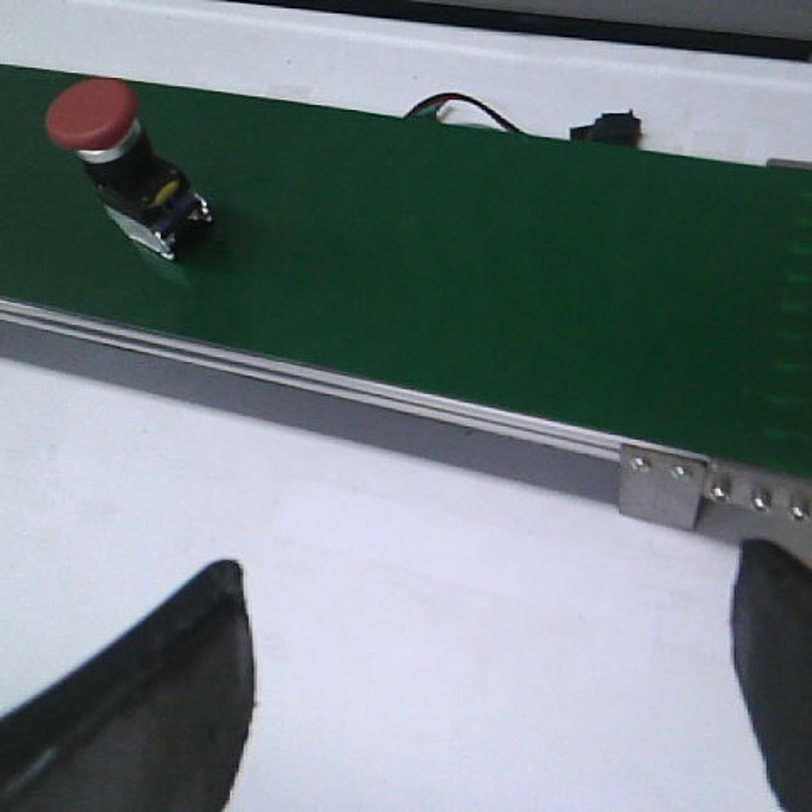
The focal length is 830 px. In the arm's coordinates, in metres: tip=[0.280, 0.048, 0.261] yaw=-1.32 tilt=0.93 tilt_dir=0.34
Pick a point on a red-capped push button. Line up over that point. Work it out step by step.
Red-capped push button: pixel (90, 117)
Spot straight below the gripper: (585, 809)
Gap right in the image ~ -0.175 m
Gap up in the image ~ 0.243 m
Image right, in the arm's axes = (cos(yaw), sin(yaw)) = (cos(-1.32), sin(-1.32)) = (0.248, -0.969)
Image up, in the arm's axes = (-sin(yaw), cos(yaw)) = (0.969, 0.248)
Move = gap right * image right + gap up * image up = -0.175 * (0.248, -0.969) + 0.243 * (0.969, 0.248) = (0.192, 0.230) m
New position = tip + move = (0.280, 0.048) + (0.192, 0.230) = (0.472, 0.278) m
Length of the move = sqrt(0.192**2 + 0.230**2) = 0.300 m
Lined up already (within 0.02 m)? 0.300 >= 0.02, so no
